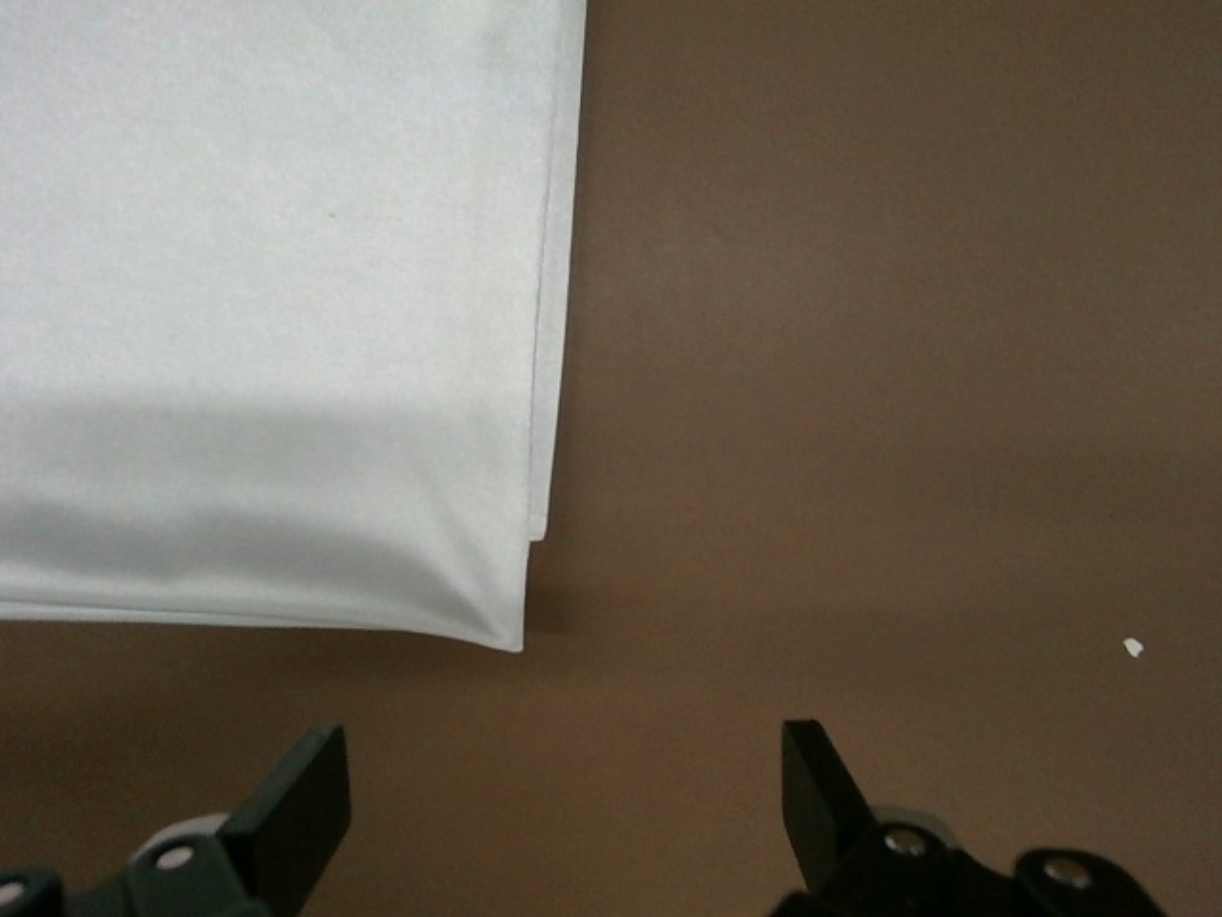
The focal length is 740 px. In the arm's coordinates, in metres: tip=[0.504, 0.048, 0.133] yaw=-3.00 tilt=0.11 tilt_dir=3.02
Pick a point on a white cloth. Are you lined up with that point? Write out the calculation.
White cloth: at (287, 218)
Going straight down, the gripper lands at: (547, 560)
Gap right in the picture: about -0.089 m
Gap up in the picture: about 0.133 m
Picture right, in the arm's axes = (cos(yaw), sin(yaw)) = (cos(-3.00), sin(-3.00)) = (-0.990, -0.141)
Picture up, in the arm's axes = (-sin(yaw), cos(yaw)) = (0.141, -0.990)
Move = gap right * picture right + gap up * picture up = -0.089 * (-0.990, -0.141) + 0.133 * (0.141, -0.990) = (0.107, -0.119) m
Goal = tip + move = (0.504, 0.048) + (0.107, -0.119) = (0.611, -0.071) m
Distance to move = sqrt(0.107^2 + (-0.119)^2) = 0.160 m
Lined up (within 0.02 m)? 0.160 >= 0.02, so no
